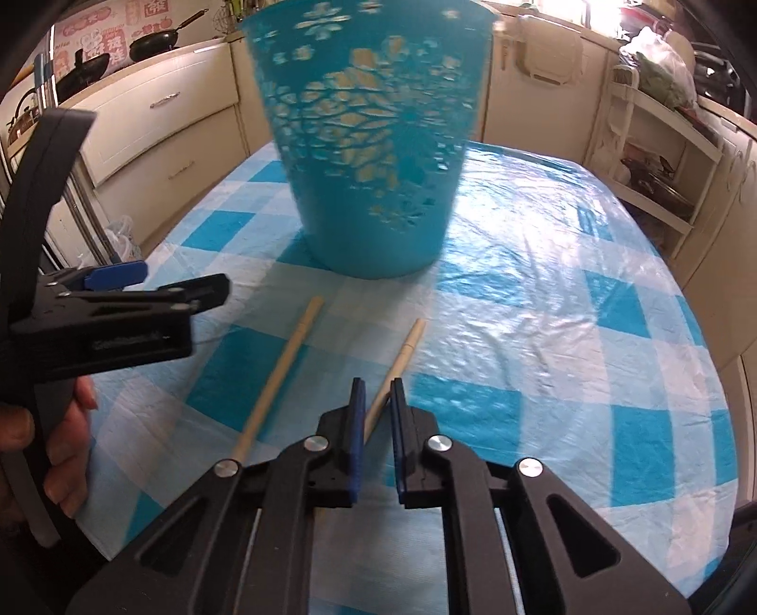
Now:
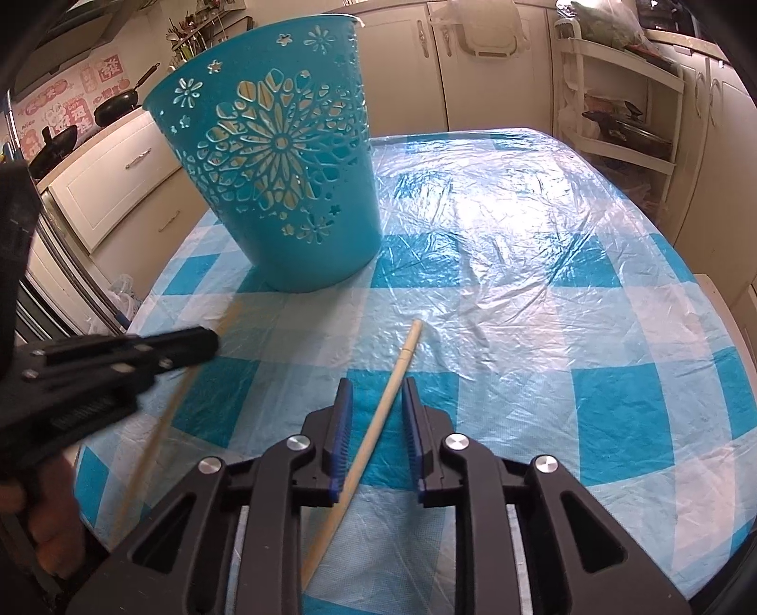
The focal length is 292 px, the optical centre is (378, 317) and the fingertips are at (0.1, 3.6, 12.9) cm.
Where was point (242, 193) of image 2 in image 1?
[340, 156]
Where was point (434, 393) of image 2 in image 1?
[501, 410]
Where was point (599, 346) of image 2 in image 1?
[632, 388]
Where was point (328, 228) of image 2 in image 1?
[415, 219]
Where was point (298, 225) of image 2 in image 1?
[388, 208]
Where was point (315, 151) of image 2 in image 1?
[437, 138]
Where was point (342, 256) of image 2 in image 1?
[415, 251]
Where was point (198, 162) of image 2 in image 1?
[297, 105]
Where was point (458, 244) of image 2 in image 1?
[519, 265]
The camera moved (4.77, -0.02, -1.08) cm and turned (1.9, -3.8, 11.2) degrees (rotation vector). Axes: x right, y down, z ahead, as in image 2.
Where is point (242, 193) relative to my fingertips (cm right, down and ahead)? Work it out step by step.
Match in image 1: (340, 156)
Lens distortion: too large to triangulate
Depth ≈ 12.7 cm
Right of the camera ≈ -6.9 cm
Down from the camera ≈ -6.3 cm
From the fingertips = (right, down, depth) - fingertips = (-6.9, -6.3, 12.7) - (0.1, 3.6, 12.9) = (-7.0, -9.9, -0.2) cm
If I closed now, would that point be between the fingertips? no
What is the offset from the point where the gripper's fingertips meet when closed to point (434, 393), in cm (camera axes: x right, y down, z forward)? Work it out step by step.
Match in image 1: (501, 410)
Lens distortion: too large to triangulate
Depth ≈ 12.7 cm
Right of the camera ≈ 2.5 cm
Down from the camera ≈ 3.5 cm
From the fingertips = (right, down, depth) - fingertips = (2.5, 3.5, 12.7) - (0.1, 3.6, 12.9) = (2.4, -0.1, -0.2) cm
If I closed now, would that point be between the fingertips? maybe
